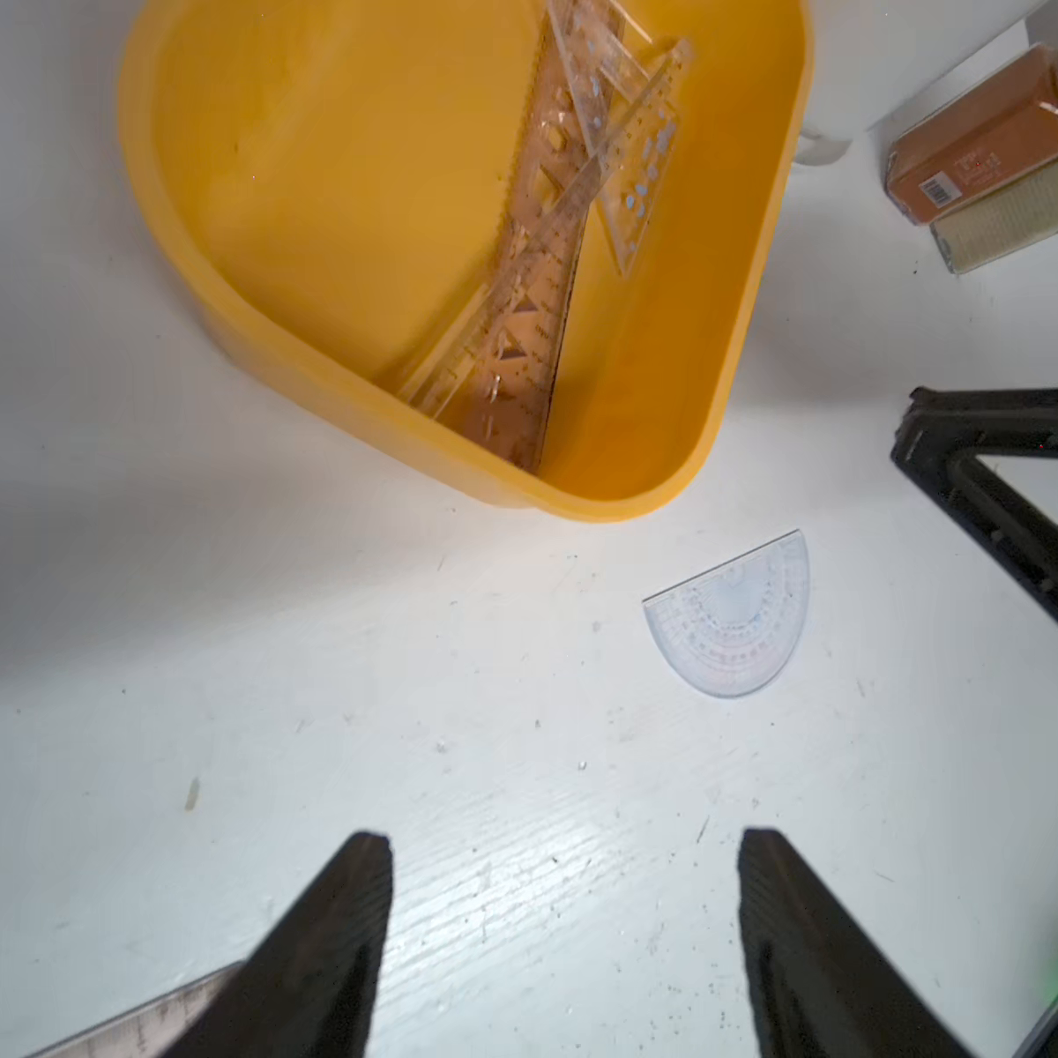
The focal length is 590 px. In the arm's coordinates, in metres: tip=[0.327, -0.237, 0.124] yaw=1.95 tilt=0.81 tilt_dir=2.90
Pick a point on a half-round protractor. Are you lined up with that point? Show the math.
Half-round protractor: at (727, 622)
Going straight down, the gripper lands at: (386, 737)
Gap right in the picture ~ 0.150 m
Gap up in the picture ~ 0.034 m
Picture right, in the arm's axes = (cos(yaw), sin(yaw)) = (cos(1.95), sin(1.95)) = (-0.370, 0.929)
Picture up, in the arm's axes = (-sin(yaw), cos(yaw)) = (-0.929, -0.370)
Move = gap right * picture right + gap up * picture up = 0.150 * (-0.370, 0.929) + 0.034 * (-0.929, -0.370) = (-0.087, 0.127) m
New position = tip + move = (0.327, -0.237) + (-0.087, 0.127) = (0.240, -0.110) m
Distance to move = sqrt((-0.087)**2 + 0.127**2) = 0.154 m
Lined up (within 0.02 m)? 0.154 >= 0.02, so no
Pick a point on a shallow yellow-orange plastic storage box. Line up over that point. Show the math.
Shallow yellow-orange plastic storage box: at (316, 122)
Going straight down, the gripper lands at: (386, 737)
Gap right in the picture ~ -0.034 m
Gap up in the picture ~ 0.186 m
Picture right, in the arm's axes = (cos(yaw), sin(yaw)) = (cos(1.95), sin(1.95)) = (-0.370, 0.929)
Picture up, in the arm's axes = (-sin(yaw), cos(yaw)) = (-0.929, -0.370)
Move = gap right * picture right + gap up * picture up = -0.034 * (-0.370, 0.929) + 0.186 * (-0.929, -0.370) = (-0.160, -0.100) m
New position = tip + move = (0.327, -0.237) + (-0.160, -0.100) = (0.167, -0.337) m
Distance to move = sqrt((-0.160)**2 + (-0.100)**2) = 0.189 m
Already lined up (within 0.02 m)? 0.189 >= 0.02, so no
